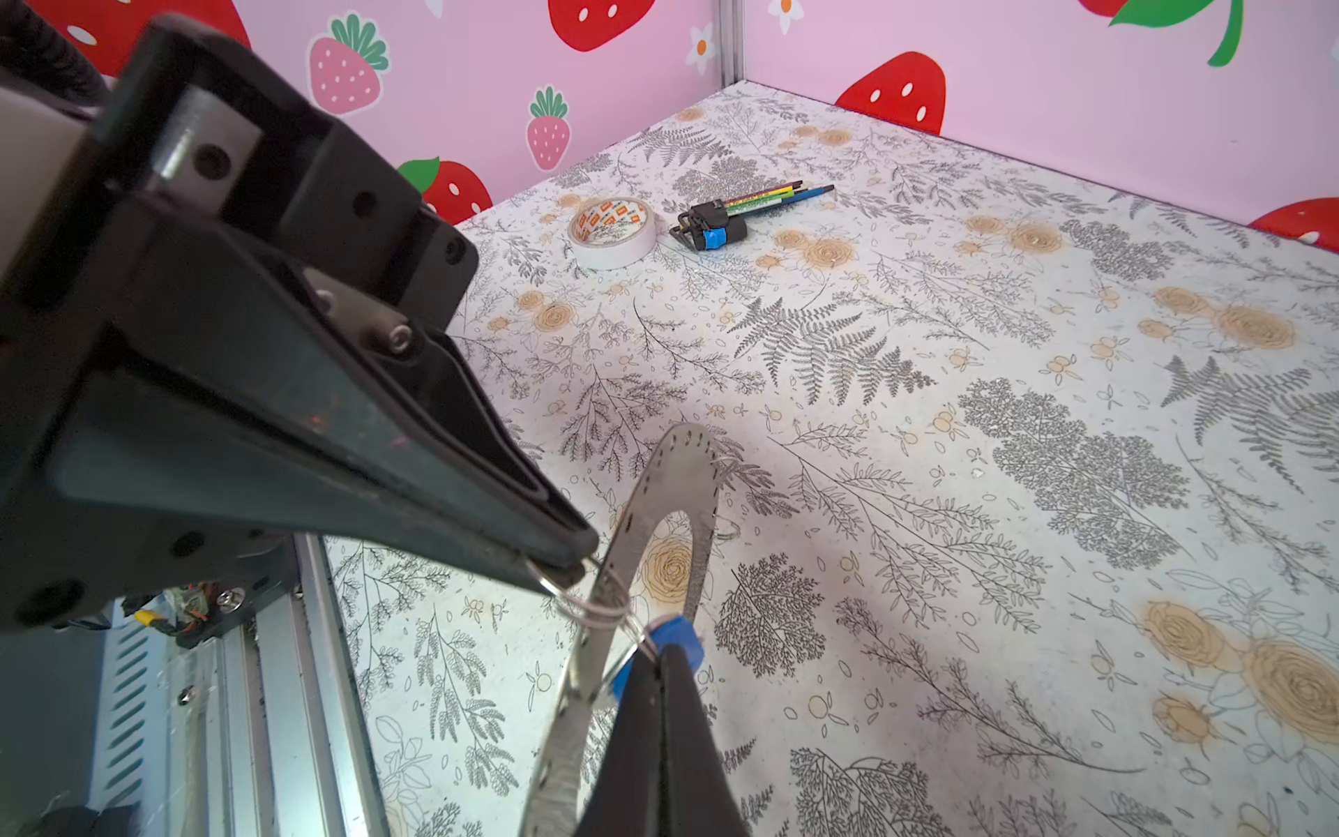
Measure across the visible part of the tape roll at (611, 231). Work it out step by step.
Actual size ≈ 9.3 cm
Edges: (569, 237), (655, 229)
Apparent size = √((655 - 569)² + (237 - 229)²) = 86 px
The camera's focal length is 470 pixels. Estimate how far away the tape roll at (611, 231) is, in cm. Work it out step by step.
Depth = focal length · actual size / apparent size = 470 · 9.3 / 86 = 50.8 cm
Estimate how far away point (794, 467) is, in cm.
31.1
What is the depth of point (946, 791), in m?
0.205
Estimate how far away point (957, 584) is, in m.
0.254
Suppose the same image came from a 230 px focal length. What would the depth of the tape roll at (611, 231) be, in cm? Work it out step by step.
Depth = focal length · actual size / apparent size = 230 · 9.3 / 86 = 24.9 cm
